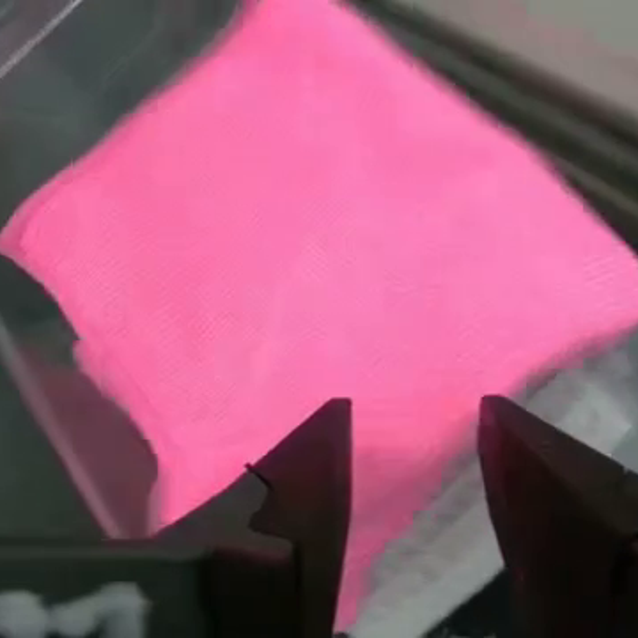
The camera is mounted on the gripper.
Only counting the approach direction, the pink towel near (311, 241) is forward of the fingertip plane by 7 cm.
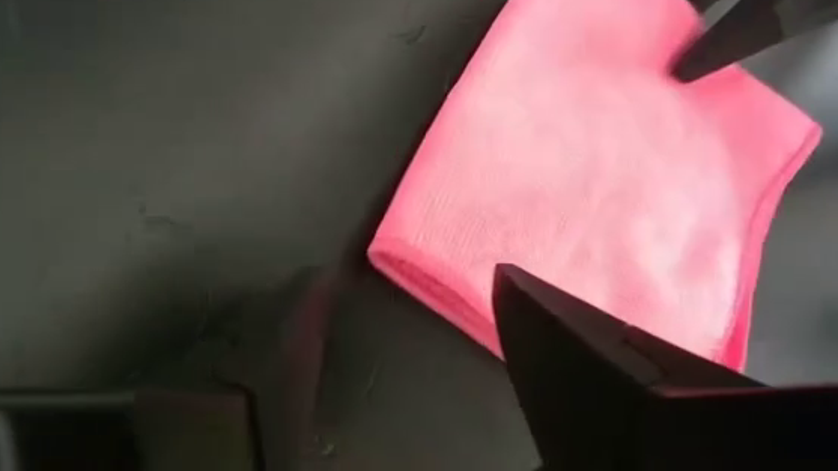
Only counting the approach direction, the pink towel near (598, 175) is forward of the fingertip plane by 6 cm.
